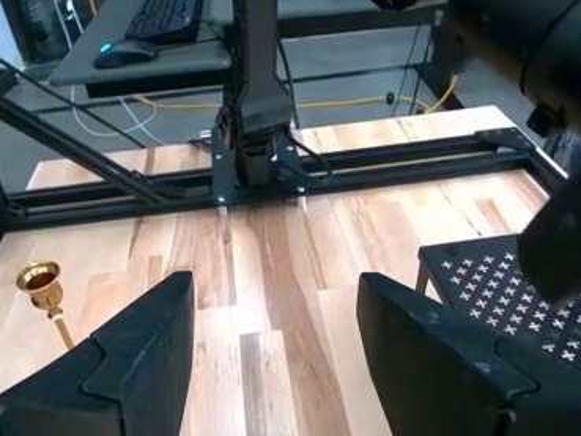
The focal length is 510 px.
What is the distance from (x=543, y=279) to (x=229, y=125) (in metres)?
0.53

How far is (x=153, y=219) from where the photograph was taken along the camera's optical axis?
2.224ft

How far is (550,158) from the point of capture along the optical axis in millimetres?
716

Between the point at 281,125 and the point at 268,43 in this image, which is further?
the point at 281,125

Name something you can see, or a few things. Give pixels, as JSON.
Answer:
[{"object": "black perforated stand", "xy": [556, 312]}]

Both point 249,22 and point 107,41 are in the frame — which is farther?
point 107,41

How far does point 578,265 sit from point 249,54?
1.505 feet

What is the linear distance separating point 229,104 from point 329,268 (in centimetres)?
23.3

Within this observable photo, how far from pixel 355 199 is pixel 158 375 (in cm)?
63.0

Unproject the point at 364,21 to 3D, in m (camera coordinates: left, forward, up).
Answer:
(-0.132, 0.929, 0.357)

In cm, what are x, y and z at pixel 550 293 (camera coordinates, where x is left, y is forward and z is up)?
(-7.2, 15.1, -2.1)

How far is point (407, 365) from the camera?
0.09 m

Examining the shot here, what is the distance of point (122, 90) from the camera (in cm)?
95.6

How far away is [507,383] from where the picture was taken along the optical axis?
0.06 m

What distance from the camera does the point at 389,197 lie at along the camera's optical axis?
0.69m

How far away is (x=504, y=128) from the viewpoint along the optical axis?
780mm

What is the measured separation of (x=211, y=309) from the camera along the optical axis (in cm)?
55.0

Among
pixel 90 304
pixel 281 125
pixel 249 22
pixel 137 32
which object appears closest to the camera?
pixel 249 22
